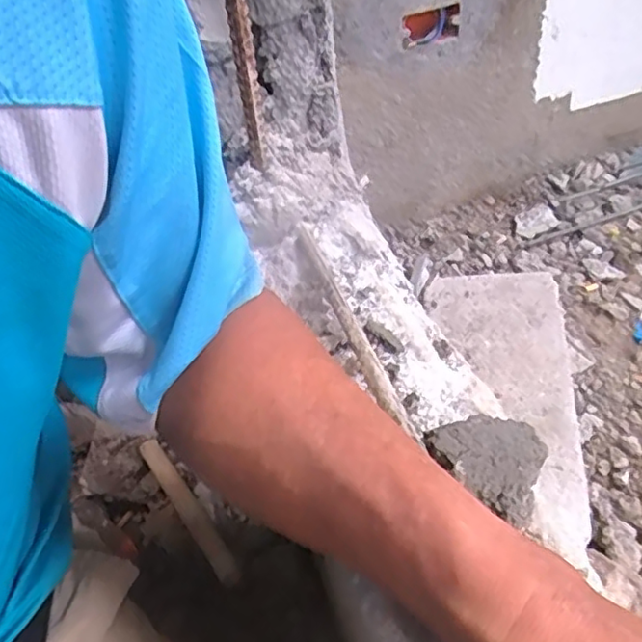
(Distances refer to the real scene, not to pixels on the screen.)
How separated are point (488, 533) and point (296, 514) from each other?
0.280 feet

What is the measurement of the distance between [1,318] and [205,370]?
10.9 centimetres

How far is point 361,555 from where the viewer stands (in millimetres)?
252

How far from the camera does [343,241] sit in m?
0.453

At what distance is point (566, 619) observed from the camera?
0.203 m

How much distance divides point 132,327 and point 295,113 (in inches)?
10.25

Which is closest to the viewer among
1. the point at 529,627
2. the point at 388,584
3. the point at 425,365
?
the point at 529,627

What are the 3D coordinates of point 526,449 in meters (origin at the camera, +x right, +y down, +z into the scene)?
(0.107, 0.067, 0.323)

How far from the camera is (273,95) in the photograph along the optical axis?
1.566ft

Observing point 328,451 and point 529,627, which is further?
point 328,451

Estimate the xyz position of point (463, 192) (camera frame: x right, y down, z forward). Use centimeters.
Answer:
(26.9, -24.3, 117.4)

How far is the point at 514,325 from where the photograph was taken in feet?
2.914

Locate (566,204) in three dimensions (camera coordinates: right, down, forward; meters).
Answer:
(0.453, -0.214, 1.147)

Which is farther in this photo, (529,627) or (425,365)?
(425,365)

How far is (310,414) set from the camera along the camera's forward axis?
0.285m

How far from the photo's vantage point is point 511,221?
1.151 m

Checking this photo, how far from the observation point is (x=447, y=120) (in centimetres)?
108.9

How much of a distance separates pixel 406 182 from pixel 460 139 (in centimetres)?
12.3

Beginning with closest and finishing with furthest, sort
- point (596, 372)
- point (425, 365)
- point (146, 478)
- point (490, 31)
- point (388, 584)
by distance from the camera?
point (388, 584)
point (425, 365)
point (146, 478)
point (596, 372)
point (490, 31)

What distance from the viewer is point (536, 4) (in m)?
1.015

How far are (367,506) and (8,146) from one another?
0.184 metres

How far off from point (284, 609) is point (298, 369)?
42.8cm

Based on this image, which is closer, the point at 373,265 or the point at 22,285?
the point at 22,285
